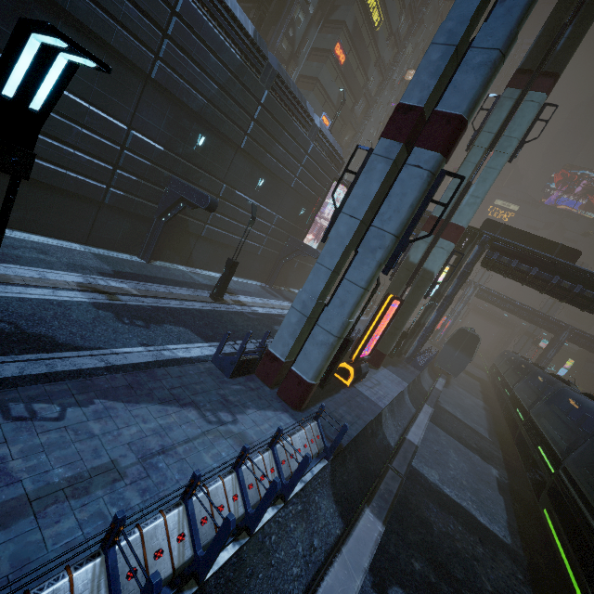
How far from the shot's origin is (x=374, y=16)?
33656 mm

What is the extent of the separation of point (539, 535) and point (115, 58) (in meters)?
26.7

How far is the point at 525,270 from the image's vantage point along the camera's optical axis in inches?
859

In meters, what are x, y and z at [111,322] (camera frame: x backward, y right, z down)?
(-9.67, -6.03, 0.83)

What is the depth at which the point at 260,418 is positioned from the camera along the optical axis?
8.88 m

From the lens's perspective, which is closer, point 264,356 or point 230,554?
point 230,554

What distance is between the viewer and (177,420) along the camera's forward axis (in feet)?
23.7

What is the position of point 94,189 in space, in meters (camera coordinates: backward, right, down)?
(-13.61, -9.29, -4.91)

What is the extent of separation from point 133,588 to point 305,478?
447 centimetres

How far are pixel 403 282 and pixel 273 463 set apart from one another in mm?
15051

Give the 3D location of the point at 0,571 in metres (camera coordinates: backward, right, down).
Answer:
(-3.65, -3.64, 3.37)

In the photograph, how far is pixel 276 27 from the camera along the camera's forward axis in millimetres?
28016

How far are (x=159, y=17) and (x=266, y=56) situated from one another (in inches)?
264

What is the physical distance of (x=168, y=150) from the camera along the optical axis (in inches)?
614

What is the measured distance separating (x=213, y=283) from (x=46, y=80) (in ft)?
57.3

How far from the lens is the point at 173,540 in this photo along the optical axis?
4.36 m

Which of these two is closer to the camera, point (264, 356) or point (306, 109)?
point (264, 356)

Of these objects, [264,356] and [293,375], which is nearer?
[293,375]

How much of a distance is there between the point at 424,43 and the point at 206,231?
181ft

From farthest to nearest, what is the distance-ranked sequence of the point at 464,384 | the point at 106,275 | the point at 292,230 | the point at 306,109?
the point at 464,384, the point at 292,230, the point at 306,109, the point at 106,275

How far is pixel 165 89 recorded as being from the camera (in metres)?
13.8

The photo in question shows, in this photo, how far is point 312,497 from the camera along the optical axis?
25.3 ft

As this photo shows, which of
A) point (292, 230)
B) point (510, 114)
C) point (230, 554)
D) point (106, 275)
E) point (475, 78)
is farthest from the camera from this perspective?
point (292, 230)
